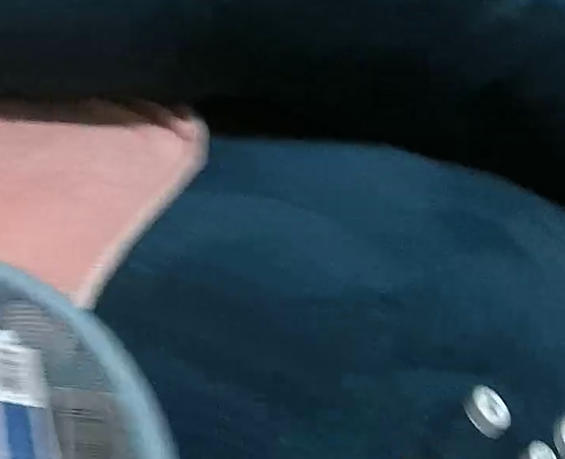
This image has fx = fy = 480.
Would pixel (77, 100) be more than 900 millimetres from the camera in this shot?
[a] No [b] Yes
a
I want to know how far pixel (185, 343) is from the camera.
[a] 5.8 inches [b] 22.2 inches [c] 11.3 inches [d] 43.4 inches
c
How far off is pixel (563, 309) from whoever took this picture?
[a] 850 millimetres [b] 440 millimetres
b
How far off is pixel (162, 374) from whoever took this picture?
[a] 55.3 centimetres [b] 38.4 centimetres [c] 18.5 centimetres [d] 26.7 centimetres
d
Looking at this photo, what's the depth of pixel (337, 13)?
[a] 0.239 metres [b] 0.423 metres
b
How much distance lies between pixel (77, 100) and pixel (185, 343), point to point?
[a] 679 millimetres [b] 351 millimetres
b
